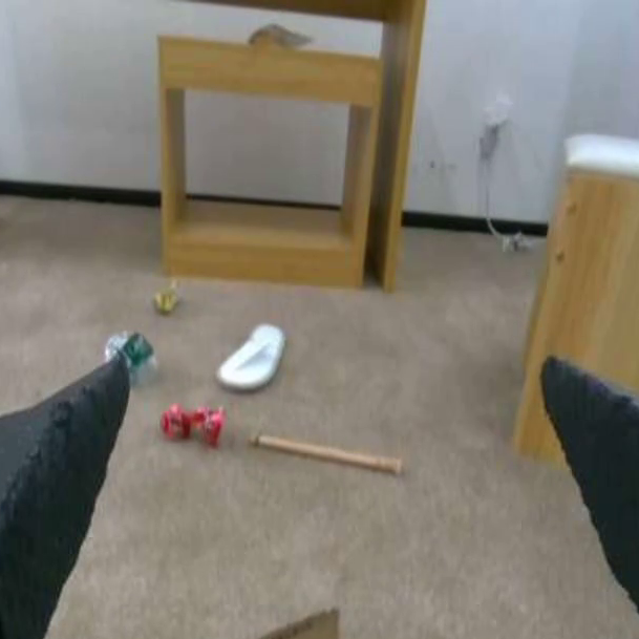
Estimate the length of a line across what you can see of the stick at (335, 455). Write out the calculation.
Real size ≈ 26.5 cm
Endpoints: (251, 441), (402, 467)
Size in the image = √((402 - 251)² + (467 - 441)²) = 153 px
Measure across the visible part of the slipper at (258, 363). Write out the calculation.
Real size ≈ 9.2 cm
Endpoints: (241, 347), (273, 377)
Size in the image = √((273 - 241)² + (377 - 347)²) = 44 px
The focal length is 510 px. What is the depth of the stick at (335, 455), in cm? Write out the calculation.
Distance = focal length × real size / size in the image = 510 × 26.5 / 153 = 88.3 cm
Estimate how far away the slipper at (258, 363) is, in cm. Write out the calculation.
Distance = focal length × real size / size in the image = 510 × 9.2 / 44 = 106.6 cm
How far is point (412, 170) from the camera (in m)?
2.034
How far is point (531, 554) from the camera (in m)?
0.751
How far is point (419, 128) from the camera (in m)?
1.981
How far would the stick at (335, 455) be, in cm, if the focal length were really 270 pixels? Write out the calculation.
Distance = focal length × real size / size in the image = 270 × 26.5 / 153 = 46.8 cm
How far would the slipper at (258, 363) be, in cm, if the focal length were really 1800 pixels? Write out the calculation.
Distance = focal length × real size / size in the image = 1800 × 9.2 / 44 = 376.4 cm
